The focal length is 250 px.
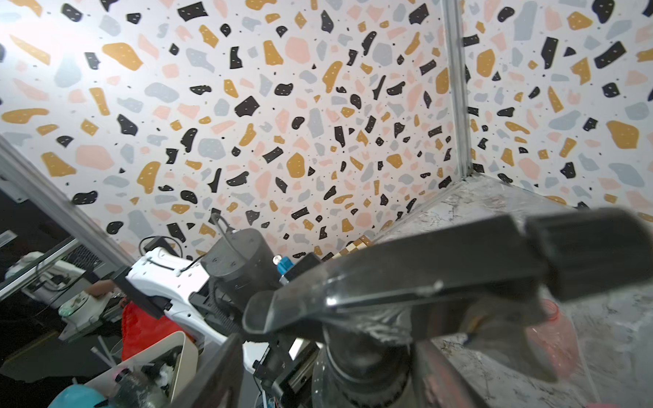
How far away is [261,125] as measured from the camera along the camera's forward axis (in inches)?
24.60

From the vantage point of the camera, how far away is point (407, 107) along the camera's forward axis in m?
0.738

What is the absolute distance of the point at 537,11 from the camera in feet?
1.672

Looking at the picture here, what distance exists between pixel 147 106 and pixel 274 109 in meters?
0.272

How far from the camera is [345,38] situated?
61.8 cm

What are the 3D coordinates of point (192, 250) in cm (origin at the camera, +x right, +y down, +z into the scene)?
(-36.4, 11.7, 66.9)

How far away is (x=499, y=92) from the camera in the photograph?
65.9 centimetres

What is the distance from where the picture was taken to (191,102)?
55.7 centimetres

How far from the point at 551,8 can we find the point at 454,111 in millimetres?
312

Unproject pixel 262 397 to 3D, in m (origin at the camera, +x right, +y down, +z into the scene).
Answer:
(-0.142, 0.399, 0.542)

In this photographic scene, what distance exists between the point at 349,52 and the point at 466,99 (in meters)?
0.399

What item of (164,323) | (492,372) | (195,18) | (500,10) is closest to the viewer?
(492,372)

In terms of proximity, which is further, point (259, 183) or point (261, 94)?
point (259, 183)

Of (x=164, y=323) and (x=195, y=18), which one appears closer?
(x=195, y=18)

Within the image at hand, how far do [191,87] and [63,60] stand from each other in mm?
209

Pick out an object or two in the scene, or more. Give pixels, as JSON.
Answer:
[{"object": "black nozzle", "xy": [418, 276]}]

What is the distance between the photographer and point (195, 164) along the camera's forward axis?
0.601m

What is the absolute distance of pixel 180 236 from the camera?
0.644 meters
